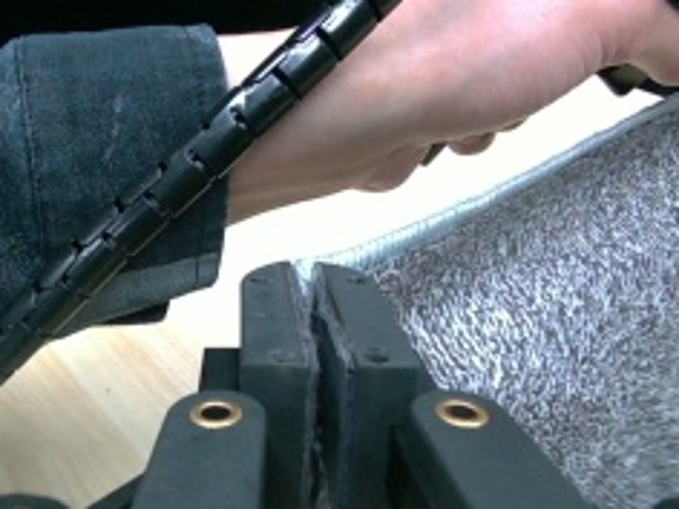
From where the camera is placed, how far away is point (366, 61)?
146 mm

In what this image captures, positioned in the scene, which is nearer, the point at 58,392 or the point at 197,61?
the point at 197,61

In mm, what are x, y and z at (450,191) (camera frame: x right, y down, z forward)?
(63, -37, 380)

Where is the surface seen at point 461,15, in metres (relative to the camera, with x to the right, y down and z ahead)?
(0.028, -0.057, 0.156)

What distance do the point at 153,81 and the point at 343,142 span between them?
0.152ft

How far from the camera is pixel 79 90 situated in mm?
124

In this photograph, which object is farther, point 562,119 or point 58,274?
point 562,119

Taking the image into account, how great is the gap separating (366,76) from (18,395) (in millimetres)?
175

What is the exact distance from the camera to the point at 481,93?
0.158 m

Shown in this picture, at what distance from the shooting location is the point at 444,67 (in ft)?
0.501

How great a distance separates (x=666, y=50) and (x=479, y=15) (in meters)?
0.059

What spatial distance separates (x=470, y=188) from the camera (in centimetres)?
38.5

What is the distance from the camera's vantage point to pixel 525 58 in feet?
0.524

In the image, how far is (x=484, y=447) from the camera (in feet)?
0.218

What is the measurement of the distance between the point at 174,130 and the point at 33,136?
0.095 feet

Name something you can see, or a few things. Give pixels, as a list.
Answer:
- cloth (617, 317)

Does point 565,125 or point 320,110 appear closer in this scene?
point 320,110

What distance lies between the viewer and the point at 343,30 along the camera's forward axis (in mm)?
128
